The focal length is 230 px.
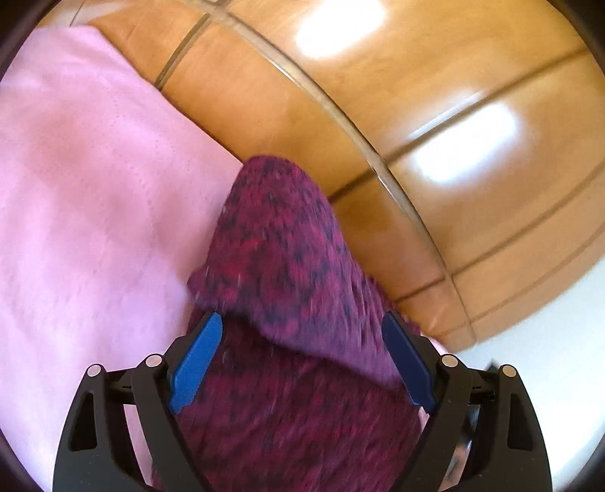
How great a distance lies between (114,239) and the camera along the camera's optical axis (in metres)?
0.13

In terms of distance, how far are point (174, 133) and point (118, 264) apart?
0.620 feet

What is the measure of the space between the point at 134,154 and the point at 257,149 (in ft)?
0.83

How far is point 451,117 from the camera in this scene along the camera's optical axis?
12.07 inches

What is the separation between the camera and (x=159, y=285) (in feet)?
0.48

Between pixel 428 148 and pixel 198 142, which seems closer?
pixel 198 142

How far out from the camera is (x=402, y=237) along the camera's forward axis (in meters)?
0.50

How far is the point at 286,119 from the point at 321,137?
68mm

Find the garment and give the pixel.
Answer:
(287,273)

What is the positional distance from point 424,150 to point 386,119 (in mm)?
95

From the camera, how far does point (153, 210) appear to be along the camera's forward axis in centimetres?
16.7

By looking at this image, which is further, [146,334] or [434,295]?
[434,295]

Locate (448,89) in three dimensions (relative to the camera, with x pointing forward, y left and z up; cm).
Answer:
(27.3, -25.9, 28.5)

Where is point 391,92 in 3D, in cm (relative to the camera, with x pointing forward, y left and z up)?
(30.2, -15.1, 26.8)

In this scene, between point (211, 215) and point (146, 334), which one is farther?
point (211, 215)

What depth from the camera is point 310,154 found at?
395 mm

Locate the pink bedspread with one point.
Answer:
[87, 197]

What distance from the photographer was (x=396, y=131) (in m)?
0.35

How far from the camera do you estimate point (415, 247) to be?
0.52m
